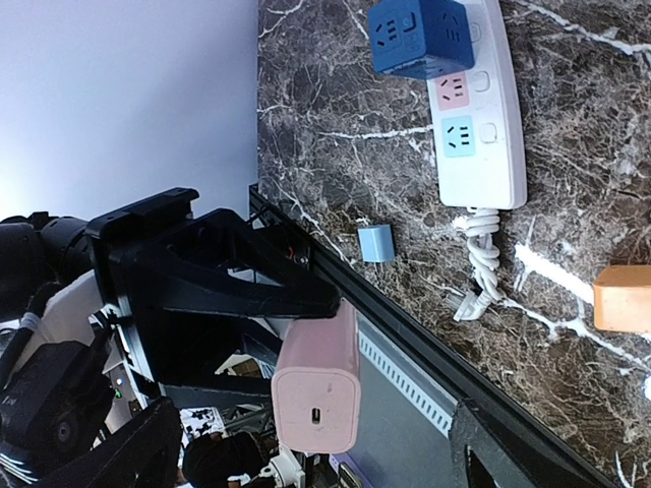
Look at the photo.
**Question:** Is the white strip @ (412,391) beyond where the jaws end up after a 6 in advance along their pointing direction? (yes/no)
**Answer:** Yes

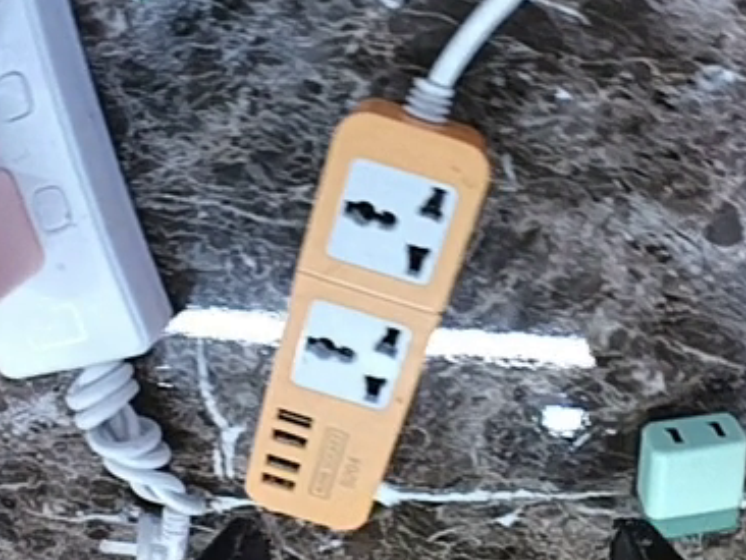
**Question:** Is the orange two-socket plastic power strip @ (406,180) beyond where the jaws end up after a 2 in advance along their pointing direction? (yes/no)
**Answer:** Yes

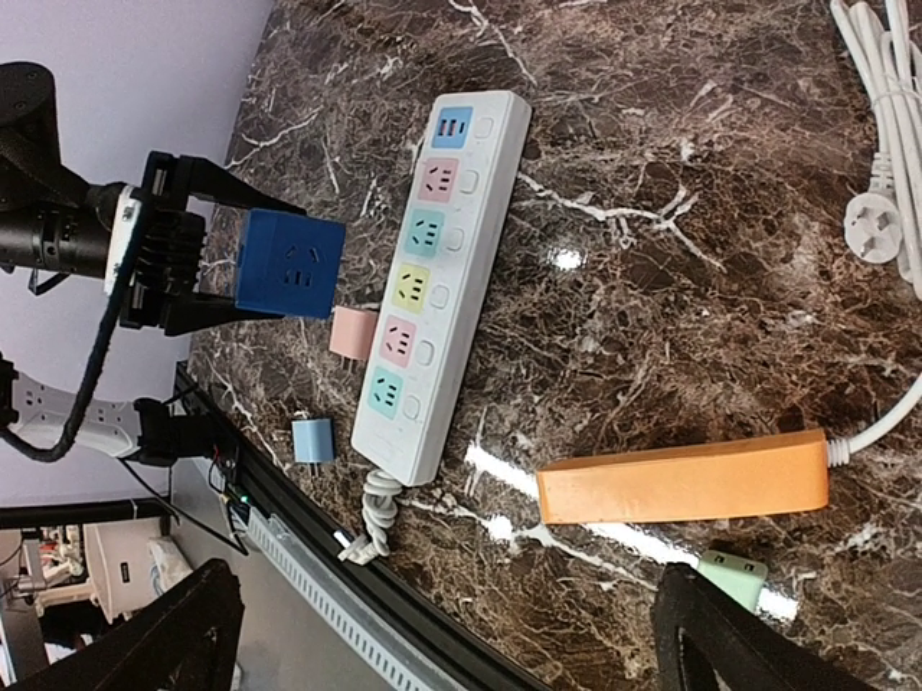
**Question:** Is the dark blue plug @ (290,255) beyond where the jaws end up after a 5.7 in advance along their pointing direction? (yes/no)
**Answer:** Yes

